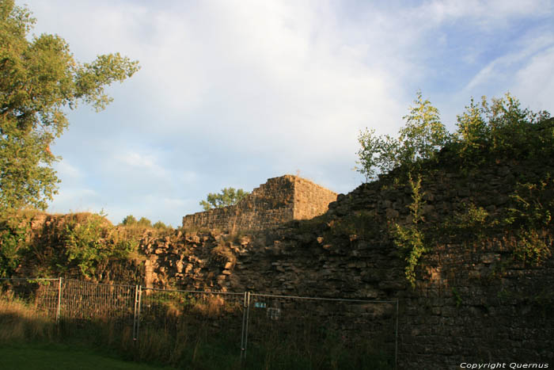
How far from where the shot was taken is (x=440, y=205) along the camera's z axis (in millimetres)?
7895

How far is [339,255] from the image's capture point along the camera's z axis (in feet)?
28.9

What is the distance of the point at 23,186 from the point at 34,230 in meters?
1.96

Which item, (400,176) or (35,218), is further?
(35,218)

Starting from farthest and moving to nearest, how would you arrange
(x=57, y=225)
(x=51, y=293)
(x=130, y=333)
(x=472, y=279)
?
1. (x=57, y=225)
2. (x=51, y=293)
3. (x=130, y=333)
4. (x=472, y=279)

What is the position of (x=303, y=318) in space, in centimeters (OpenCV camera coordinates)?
(56, 284, 824)

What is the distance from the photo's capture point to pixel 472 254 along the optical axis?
7.01 metres

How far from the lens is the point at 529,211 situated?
22.0 feet

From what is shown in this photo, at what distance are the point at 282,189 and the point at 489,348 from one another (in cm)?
1227

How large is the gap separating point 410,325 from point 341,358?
141cm

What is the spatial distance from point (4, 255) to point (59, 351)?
26.9ft

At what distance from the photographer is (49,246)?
46.9 ft

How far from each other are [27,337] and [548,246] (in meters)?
11.2

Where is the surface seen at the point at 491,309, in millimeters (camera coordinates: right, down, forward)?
(3597, 2080, 6488)

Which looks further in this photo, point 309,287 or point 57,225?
point 57,225

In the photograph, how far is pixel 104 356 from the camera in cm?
817

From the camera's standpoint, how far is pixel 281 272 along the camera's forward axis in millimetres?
9664

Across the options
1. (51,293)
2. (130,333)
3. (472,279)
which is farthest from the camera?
(51,293)

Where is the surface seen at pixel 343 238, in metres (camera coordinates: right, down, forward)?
(1.53, 1.21, 8.86)

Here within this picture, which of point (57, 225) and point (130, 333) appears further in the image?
point (57, 225)

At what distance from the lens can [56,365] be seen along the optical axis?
7027 mm

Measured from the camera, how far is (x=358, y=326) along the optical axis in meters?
7.71

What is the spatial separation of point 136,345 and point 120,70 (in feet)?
48.1
